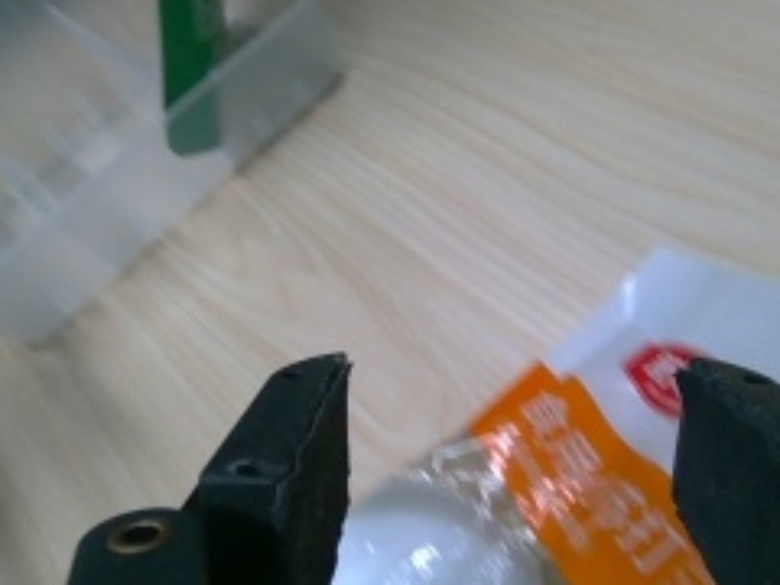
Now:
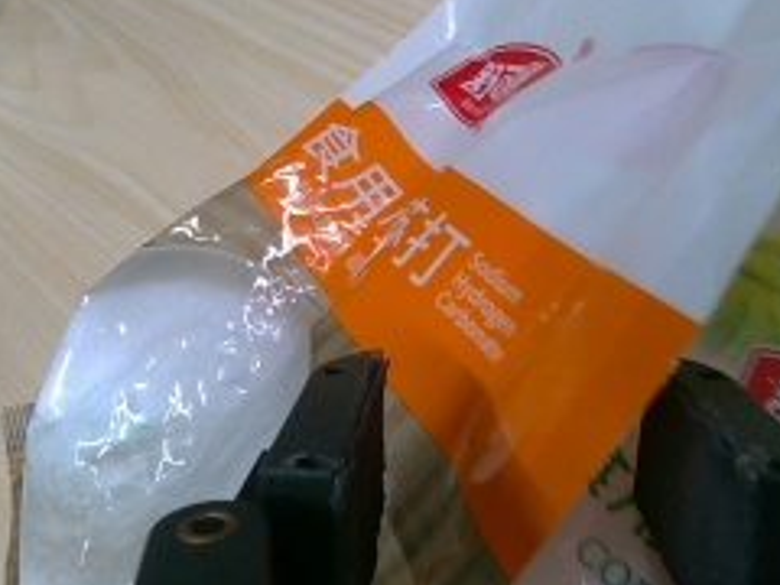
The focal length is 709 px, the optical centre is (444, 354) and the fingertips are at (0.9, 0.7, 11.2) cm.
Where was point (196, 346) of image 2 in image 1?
[432, 573]
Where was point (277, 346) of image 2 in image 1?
[502, 584]
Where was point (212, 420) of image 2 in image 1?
out of view
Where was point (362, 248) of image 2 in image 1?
[576, 511]
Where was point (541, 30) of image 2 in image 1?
[719, 345]
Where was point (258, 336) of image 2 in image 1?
[481, 570]
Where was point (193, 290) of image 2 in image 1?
[429, 524]
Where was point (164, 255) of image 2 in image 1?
[406, 491]
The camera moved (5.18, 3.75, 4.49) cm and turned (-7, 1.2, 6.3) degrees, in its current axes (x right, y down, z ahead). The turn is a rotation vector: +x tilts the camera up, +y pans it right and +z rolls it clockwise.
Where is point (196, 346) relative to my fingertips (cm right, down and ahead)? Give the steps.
Same point in image 1: (432, 573)
Lens distortion: small
Without the rotation = (432, 573) rotated by (7, -1.2, -6.3) degrees = (436, 482)
Parallax in x = 436 - 196 = 240 px
Pixels from centre = 436 - 444 = -8 px
Depth = (focal length × move right - pixels from centre × move ahead) / parallax = (709 × 5.18 - (-8) × 4.49) / 240 = (3672.62 - (-35.92)) / 240 = 3708.54 / 240 = 15.5 cm
Right of the camera = (x - centre x) × depth / focal length = (196 - 444) × 15.5 / 709 = -5.4 cm
Down from the camera = (y - centre y) × depth / focal length = (346 - 354) × 15.5 / 709 = -0.2 cm
From the fingertips = (right, down, depth) - fingertips = (-5.4, -0.2, 15.5) - (0.9, 0.7, 11.2) = (-6.3, -0.9, 4.3) cm
If I closed now, would that point be between the fingertips? no
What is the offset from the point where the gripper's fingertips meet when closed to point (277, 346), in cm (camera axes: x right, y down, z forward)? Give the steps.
Same point in image 1: (502, 584)
Lens distortion: small
Without the rotation = (502, 584) rotated by (7, -1.2, -6.3) degrees = (505, 485)
Parallax in x = 505 - 277 = 228 px
Pixels from centre = 505 - 444 = 61 px
Depth = (focal length × move right - pixels from centre × move ahead) / parallax = (709 × 5.18 - 61 × 4.49) / 228 = (3672.62 - 273.89) / 228 = 3398.73 / 228 = 14.9 cm
Right of the camera = (x - centre x) × depth / focal length = (277 - 444) × 14.9 / 709 = -3.5 cm
Down from the camera = (y - centre y) × depth / focal length = (346 - 354) × 14.9 / 709 = -0.2 cm
From the fingertips = (right, down, depth) - fingertips = (-3.5, -0.2, 14.9) - (0.9, 0.7, 11.2) = (-4.4, -0.9, 3.7) cm
If I closed now, would that point be between the fingertips? no
